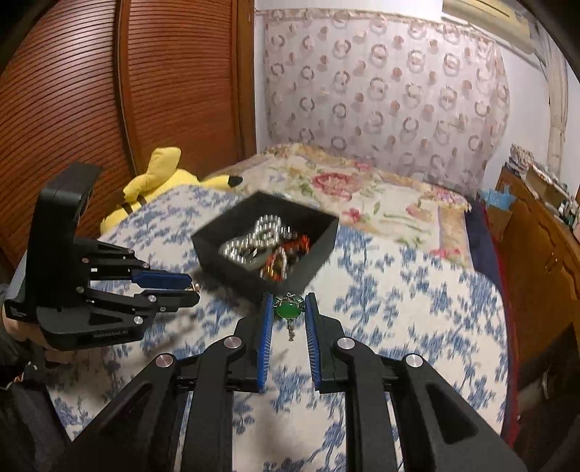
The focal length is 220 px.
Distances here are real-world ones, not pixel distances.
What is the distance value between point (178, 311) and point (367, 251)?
0.255 meters

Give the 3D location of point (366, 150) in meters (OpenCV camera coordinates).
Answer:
(0.716, -0.863, 1.837)

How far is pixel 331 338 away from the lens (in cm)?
8.4

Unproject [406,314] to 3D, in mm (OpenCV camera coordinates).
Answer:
(134, 79, 221)

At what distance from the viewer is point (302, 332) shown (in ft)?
0.697

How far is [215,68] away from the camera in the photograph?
86.7 centimetres

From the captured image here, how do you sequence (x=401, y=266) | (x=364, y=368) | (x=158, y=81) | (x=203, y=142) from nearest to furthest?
(x=364, y=368) → (x=401, y=266) → (x=158, y=81) → (x=203, y=142)

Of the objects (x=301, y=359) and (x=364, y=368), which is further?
(x=301, y=359)

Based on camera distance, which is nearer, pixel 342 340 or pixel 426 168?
pixel 342 340

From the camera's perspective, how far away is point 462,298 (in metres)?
0.227

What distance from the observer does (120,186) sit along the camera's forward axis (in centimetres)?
73.1

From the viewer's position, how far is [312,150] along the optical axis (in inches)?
53.86

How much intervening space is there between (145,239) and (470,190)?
7.434 ft

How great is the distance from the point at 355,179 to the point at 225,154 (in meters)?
0.777

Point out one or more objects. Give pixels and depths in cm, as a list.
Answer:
- green-stone pendant (288, 310): 11.9 cm
- black jewelry box (225, 232): 28.7 cm
- flowered bedspread (362, 196): 100.9 cm
- yellow plush toy (156, 185): 62.2 cm

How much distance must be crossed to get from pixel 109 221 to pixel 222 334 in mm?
581

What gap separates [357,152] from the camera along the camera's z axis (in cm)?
188.8

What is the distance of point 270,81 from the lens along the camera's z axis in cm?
179.7
